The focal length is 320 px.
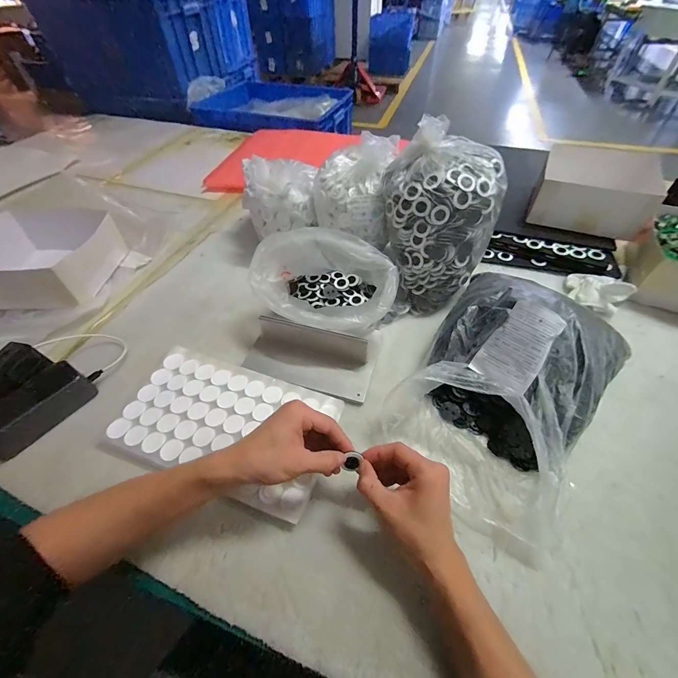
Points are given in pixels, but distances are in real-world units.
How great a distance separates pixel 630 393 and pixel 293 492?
0.512 metres

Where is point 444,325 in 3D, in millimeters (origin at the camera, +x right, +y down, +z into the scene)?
(158, -19, 473)

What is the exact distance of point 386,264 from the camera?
0.457 m

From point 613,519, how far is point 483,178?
46.4cm

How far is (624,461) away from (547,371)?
0.535 feet

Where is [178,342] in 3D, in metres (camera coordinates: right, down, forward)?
(-0.263, 0.006, 0.521)

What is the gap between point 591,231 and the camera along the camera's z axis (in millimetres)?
654

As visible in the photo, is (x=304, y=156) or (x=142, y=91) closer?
(x=304, y=156)

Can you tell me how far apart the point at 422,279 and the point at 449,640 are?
0.458 meters

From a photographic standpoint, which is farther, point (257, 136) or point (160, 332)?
point (257, 136)

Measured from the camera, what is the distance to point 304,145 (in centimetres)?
104.3

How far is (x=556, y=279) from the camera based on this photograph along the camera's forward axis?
61.7 cm

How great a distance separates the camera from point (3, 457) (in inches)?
15.93

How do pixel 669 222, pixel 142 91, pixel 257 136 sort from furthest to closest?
pixel 142 91, pixel 257 136, pixel 669 222

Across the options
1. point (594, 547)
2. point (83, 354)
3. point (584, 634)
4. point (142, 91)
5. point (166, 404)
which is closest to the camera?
point (584, 634)

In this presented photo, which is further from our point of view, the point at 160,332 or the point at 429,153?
the point at 160,332

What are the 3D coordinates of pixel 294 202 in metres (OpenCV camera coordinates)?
(-0.087, -0.269, 0.625)

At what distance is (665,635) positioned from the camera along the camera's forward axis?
31.1 cm

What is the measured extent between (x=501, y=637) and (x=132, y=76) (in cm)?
173.0

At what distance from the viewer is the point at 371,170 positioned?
0.551 metres

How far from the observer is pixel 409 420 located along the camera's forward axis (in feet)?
1.440

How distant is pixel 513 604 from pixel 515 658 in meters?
0.080

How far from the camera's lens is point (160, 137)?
111.6cm
